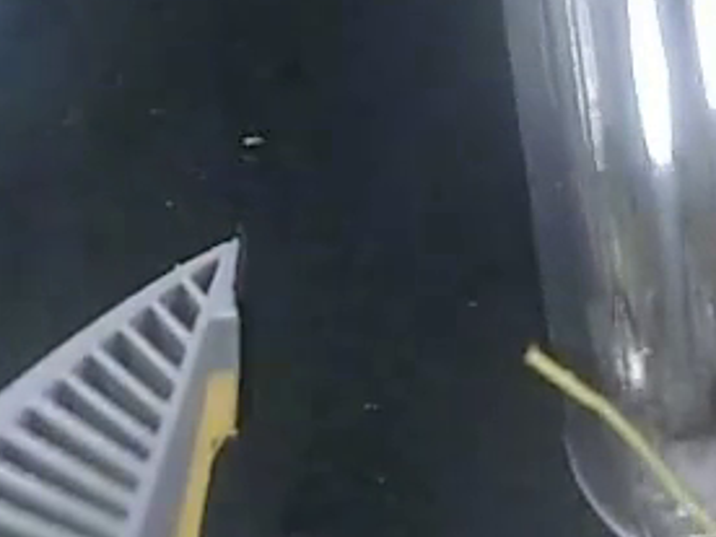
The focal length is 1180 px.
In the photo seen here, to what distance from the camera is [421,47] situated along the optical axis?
0.159 metres

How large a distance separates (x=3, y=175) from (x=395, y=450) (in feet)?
0.216

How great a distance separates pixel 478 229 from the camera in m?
0.163

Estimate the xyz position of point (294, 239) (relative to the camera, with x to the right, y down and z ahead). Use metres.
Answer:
(-0.009, -0.004, 0.164)

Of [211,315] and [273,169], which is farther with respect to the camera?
[273,169]

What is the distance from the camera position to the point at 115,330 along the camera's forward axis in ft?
0.370

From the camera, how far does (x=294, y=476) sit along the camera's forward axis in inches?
6.65

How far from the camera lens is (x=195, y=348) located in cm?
11.2

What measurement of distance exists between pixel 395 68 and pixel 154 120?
3.4 centimetres

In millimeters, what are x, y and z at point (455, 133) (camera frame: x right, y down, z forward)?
(13, -18, 161)

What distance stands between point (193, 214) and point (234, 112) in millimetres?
15

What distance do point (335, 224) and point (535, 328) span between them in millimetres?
31

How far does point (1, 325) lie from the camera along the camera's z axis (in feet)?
0.546

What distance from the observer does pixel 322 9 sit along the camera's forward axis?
0.159m

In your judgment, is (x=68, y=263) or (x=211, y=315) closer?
(x=211, y=315)

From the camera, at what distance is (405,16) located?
0.159m

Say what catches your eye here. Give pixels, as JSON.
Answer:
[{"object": "clear uncapped bottle", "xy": [688, 105]}]
